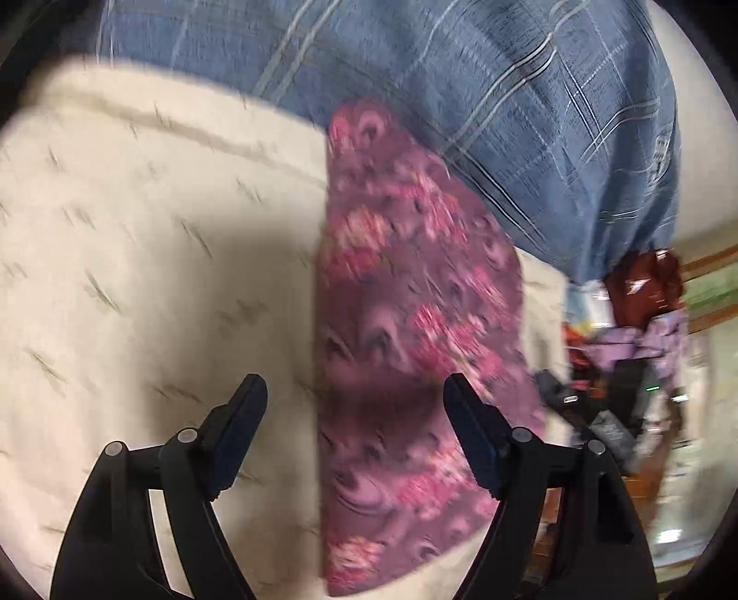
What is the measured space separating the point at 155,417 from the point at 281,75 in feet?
0.808

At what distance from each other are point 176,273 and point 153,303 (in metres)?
0.019

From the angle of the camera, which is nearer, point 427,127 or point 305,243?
point 305,243

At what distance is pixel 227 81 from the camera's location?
15.6 cm

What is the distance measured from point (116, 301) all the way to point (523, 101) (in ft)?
1.192

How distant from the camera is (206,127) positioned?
14.1 centimetres

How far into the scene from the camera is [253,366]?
0.141 m

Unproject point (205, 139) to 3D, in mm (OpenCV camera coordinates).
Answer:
(-100, -106, 142)

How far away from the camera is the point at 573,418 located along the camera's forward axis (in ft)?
0.653

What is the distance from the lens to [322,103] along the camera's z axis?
0.197 metres

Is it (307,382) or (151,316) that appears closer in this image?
(151,316)

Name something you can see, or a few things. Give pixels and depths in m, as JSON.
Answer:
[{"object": "cream bedspread", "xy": [139, 278], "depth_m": 0.108}, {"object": "blue checked shirt", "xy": [462, 93], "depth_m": 0.195}]

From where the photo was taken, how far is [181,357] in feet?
0.386

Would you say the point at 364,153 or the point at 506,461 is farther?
the point at 364,153

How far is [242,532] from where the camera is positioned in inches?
4.39

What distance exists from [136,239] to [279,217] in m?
0.089

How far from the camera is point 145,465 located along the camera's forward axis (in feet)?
0.179

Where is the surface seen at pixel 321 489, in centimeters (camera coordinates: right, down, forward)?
(-2.3, 11.2, 14.5)
